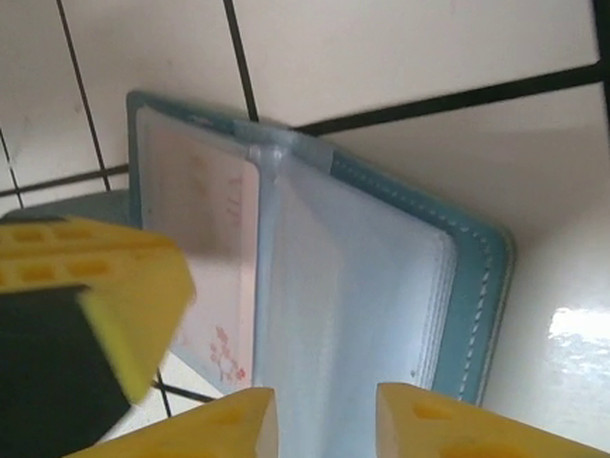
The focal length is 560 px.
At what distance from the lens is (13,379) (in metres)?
0.12

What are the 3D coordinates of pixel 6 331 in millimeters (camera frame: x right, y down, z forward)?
(-63, 22, 119)

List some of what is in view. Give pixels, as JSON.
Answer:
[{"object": "clear leaf", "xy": [342, 287]}]

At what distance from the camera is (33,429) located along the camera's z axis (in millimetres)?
128

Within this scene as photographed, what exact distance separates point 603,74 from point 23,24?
0.25 m

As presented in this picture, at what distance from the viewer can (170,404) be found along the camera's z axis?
0.26m

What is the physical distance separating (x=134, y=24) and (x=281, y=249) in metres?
0.10

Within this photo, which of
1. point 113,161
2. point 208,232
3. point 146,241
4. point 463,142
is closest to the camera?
point 463,142

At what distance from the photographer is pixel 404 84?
0.13 metres

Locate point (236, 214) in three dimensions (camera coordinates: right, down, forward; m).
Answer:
(-0.021, -0.005, 0.169)

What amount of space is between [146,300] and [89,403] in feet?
0.09

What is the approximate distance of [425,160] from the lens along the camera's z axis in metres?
0.14

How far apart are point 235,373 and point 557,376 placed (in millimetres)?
107

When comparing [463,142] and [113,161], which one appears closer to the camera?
[463,142]

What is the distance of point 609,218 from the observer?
0.11 metres

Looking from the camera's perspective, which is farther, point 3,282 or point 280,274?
point 280,274

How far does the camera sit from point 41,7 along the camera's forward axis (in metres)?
0.24

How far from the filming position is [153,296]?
14.6cm
